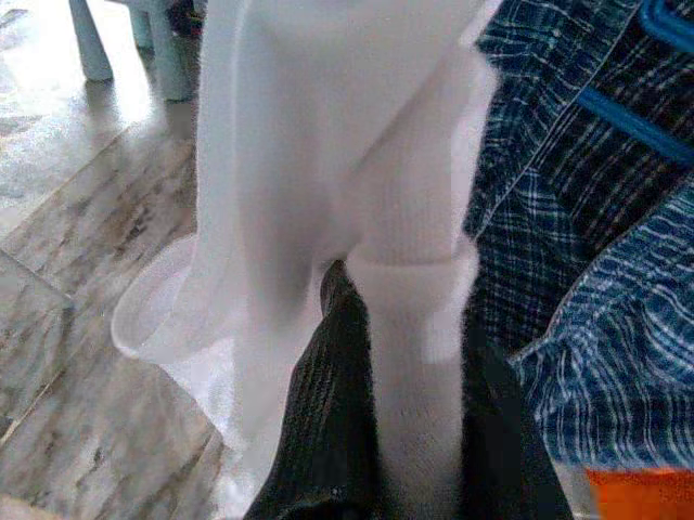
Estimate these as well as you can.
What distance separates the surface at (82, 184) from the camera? 1.012 m
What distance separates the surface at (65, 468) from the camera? 0.685 m
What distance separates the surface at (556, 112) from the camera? 0.211 m
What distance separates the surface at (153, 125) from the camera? 1.144 m
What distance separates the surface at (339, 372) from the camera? 0.061 m
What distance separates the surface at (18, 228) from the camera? 0.928 m
